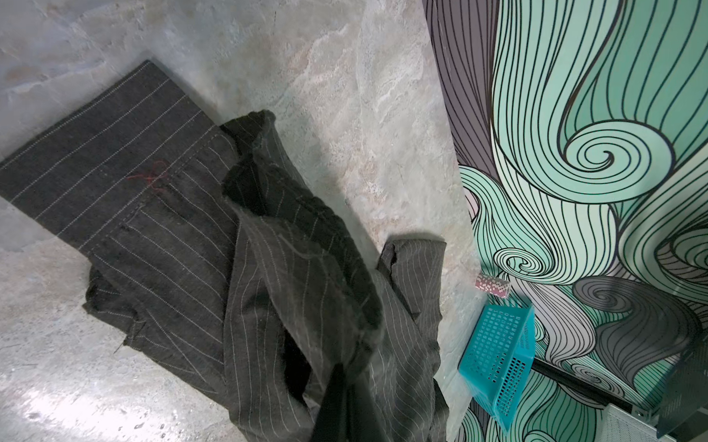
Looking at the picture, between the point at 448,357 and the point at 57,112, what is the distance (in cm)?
72.0

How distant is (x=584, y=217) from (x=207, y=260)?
1.828ft

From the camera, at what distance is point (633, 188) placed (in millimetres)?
379

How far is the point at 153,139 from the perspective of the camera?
0.162m

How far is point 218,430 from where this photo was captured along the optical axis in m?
0.234

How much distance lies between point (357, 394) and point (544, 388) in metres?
1.074

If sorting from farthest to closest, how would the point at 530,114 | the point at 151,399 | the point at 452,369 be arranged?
the point at 452,369
the point at 530,114
the point at 151,399

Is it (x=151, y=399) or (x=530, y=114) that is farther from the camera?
(x=530, y=114)

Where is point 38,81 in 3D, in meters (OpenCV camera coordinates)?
(-0.163, -0.068, 0.130)

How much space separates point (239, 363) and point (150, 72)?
19.6cm

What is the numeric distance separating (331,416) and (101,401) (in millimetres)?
207

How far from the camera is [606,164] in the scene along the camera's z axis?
37.7 centimetres

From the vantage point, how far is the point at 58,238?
143 mm

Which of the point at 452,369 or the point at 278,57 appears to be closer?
the point at 278,57

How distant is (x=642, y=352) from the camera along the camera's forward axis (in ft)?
1.916

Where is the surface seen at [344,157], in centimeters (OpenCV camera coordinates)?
(-1.1, -6.4, 28.6)

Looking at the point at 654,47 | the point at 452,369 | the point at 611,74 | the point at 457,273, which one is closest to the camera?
the point at 654,47

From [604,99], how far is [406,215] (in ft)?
0.869

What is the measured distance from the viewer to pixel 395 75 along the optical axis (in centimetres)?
32.2

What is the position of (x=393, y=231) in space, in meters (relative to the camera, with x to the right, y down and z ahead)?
(0.056, 0.015, 0.375)

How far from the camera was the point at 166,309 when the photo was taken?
17.3 centimetres

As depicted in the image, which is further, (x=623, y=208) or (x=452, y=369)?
(x=452, y=369)

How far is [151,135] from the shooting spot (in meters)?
0.161
